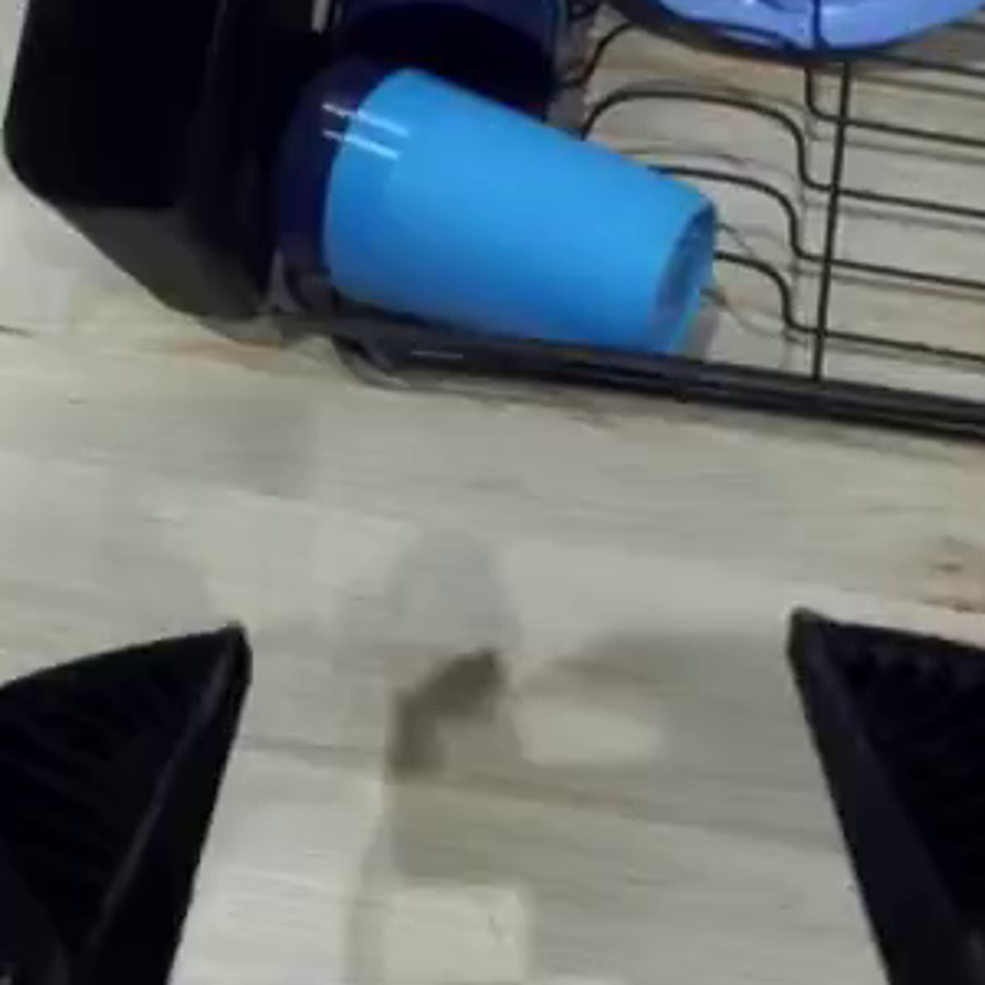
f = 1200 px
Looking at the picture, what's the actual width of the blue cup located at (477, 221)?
64mm
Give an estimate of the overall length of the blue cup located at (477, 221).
131mm
